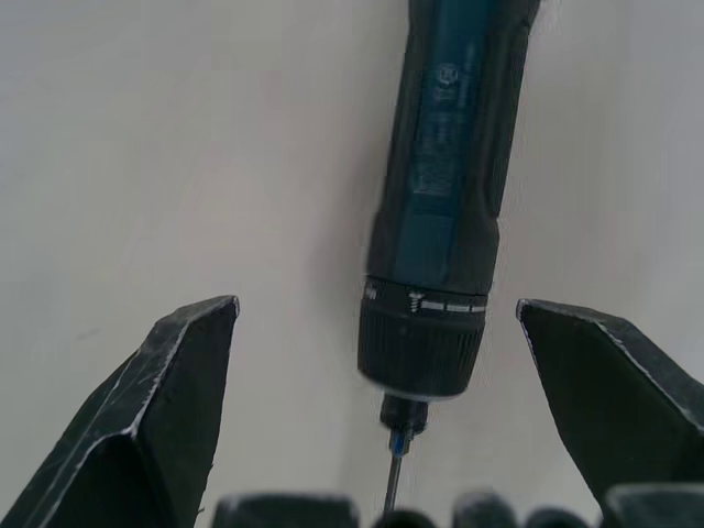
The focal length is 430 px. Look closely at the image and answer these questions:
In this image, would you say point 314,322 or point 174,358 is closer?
point 174,358

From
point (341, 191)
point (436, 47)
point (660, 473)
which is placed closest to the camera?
point (660, 473)

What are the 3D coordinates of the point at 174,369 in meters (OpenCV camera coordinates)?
(-0.028, 0.017, 0.067)

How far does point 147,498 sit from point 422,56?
108 mm

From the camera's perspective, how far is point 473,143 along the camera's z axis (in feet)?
0.347

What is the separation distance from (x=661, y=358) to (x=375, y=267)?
6.5cm

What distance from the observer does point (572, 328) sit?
0.085 meters

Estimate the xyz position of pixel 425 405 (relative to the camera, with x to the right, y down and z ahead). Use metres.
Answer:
(0.020, 0.039, 0.117)

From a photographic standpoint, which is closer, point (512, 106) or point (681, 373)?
point (681, 373)

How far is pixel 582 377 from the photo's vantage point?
0.265 ft

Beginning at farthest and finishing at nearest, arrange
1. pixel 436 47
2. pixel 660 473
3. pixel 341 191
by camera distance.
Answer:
pixel 341 191
pixel 436 47
pixel 660 473

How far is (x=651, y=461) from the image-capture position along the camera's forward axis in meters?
0.063

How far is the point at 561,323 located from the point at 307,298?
3.14 inches

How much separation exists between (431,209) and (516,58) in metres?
0.046

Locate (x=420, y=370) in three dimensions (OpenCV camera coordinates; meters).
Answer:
(0.018, 0.028, 0.112)

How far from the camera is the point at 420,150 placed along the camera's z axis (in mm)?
107

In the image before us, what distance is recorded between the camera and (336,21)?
0.135 metres

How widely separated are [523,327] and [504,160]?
0.049 meters

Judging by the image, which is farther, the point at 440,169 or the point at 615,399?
the point at 440,169

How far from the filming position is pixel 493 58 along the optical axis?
4.18 inches

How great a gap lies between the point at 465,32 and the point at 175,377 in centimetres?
10.2

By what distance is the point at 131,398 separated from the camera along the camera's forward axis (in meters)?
0.061

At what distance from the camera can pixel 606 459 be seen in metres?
0.073
